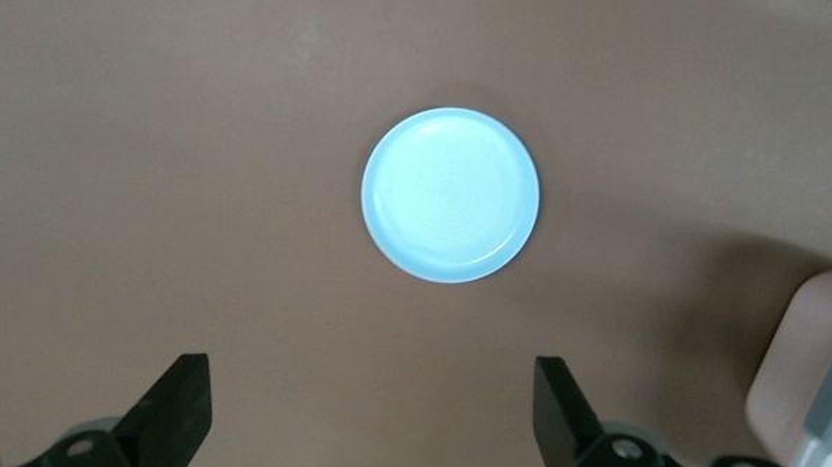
* **end effector to the blue plate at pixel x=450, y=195 axial:** 431mm
* **the blue plate left/right from fingers:** 57mm right
* **required vertical fingertip shift to the blue plate, wrist frame:** 7mm up
